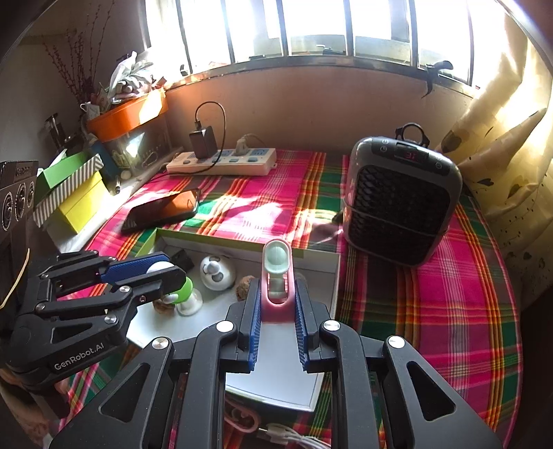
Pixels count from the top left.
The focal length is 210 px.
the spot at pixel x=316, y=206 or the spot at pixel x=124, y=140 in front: spot at pixel x=316, y=206
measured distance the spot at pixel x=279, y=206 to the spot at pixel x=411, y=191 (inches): 8
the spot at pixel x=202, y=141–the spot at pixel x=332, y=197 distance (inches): 11
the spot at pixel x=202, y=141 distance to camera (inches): 16
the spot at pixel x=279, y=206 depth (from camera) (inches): 13
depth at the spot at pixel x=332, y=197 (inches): 13
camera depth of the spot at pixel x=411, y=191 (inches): 6
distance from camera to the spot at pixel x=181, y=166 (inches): 17
